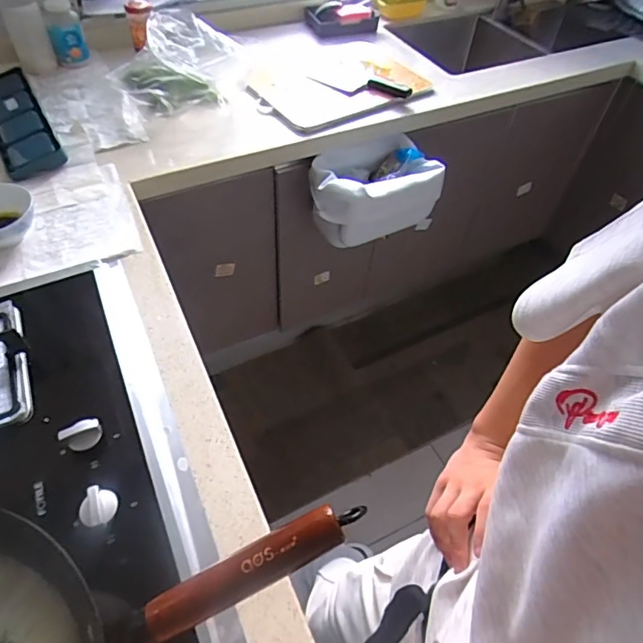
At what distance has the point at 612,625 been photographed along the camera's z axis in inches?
10.08

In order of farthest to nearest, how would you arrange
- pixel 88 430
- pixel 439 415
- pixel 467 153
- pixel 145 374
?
1. pixel 439 415
2. pixel 467 153
3. pixel 145 374
4. pixel 88 430

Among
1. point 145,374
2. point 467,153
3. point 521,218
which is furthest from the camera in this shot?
point 521,218

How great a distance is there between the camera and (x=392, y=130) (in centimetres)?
116.6

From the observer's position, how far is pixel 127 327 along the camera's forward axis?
2.425 feet

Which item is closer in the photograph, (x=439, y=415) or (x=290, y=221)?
(x=290, y=221)

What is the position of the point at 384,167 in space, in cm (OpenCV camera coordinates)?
(14.7, -36.6, 117.6)

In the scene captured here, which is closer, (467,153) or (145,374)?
(145,374)

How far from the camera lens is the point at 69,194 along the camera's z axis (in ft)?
2.98

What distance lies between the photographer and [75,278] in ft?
2.56

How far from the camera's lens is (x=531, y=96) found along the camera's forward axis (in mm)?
1348

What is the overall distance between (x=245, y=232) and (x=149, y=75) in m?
0.42

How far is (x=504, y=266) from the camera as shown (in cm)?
202.2

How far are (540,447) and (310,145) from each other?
927mm

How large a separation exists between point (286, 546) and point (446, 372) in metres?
1.38

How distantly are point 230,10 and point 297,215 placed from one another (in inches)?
24.55

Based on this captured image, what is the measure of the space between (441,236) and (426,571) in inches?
55.04

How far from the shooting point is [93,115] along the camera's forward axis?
107.2 centimetres

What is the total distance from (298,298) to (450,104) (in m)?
0.69

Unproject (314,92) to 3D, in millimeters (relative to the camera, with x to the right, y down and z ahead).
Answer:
(-17, -546, 1179)

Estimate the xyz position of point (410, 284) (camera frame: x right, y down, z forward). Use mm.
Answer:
(334, -142, 1876)

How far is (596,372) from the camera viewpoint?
288mm

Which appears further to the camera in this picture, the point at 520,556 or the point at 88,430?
the point at 88,430
